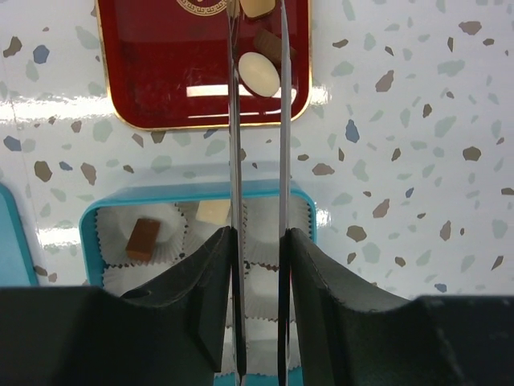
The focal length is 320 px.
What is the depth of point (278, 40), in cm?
25.0
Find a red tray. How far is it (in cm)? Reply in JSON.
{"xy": [165, 46], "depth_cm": 26.5}
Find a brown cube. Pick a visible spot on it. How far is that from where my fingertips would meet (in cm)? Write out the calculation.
Where the fingertips would meet: pixel (260, 236), depth ≈ 14.9 cm
Brown cube: pixel (143, 237), depth ≈ 27.5 cm
Ahead = object depth - fingertip depth = 27.5 - 14.9 = 12.6 cm
Right of the fingertips ≈ -10.3 cm
Down from the fingertips ≈ 1.7 cm
Total distance = √(ahead² + right² + down²) = √(12.6² + (-10.3)² + 1.7²) = 16.4 cm
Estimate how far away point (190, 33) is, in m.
0.265
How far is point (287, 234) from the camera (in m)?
0.139
